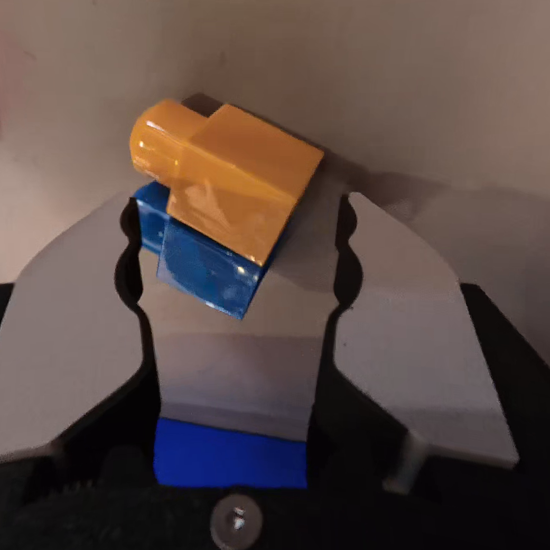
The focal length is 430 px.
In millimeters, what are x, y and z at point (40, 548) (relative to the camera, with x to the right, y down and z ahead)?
(-26, 30, 49)

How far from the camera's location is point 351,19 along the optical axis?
110mm

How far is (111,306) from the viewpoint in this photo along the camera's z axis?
82 millimetres

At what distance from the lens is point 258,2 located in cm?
11.4

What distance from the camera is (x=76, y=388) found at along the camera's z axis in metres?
0.069

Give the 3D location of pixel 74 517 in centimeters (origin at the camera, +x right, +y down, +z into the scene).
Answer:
(-2.4, 2.8, 5.1)

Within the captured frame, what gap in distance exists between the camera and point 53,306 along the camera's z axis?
82 mm

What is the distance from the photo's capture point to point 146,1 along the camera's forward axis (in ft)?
0.403

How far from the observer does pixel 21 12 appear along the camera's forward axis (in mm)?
139

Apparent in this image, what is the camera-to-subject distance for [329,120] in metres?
0.131

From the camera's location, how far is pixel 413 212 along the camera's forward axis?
0.472ft
